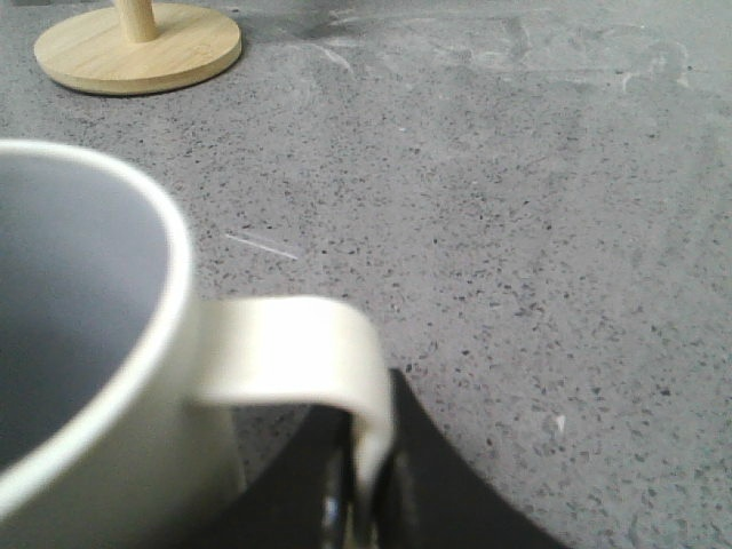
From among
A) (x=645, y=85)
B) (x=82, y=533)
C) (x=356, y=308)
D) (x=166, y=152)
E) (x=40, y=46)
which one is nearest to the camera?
(x=82, y=533)

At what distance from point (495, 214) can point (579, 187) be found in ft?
0.147

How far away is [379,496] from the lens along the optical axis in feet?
0.310

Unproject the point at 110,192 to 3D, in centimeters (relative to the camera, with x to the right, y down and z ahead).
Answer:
(-4.2, -1.1, 9.5)

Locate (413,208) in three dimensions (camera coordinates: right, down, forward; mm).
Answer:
(22, -23, 242)

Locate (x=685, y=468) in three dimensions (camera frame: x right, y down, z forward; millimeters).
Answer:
(86, 55, 151)

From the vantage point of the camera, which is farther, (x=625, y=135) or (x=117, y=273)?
(x=625, y=135)

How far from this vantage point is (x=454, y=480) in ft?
0.245

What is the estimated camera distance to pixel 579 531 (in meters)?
0.139

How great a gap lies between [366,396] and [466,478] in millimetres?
17

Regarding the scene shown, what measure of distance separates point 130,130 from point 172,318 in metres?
0.261

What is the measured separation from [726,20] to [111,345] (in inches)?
18.54

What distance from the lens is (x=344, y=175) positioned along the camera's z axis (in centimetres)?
26.3

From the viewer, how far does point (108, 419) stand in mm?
59

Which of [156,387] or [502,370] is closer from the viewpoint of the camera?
[156,387]

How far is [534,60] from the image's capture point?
0.361m

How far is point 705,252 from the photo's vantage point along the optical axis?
217mm

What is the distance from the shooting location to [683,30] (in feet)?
1.298

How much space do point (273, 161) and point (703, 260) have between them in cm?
18.8

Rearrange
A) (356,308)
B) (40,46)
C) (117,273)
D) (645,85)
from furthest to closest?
1. (40,46)
2. (645,85)
3. (356,308)
4. (117,273)

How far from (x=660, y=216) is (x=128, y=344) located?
0.211m

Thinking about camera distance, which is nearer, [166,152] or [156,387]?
[156,387]

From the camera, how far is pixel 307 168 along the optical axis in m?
0.268
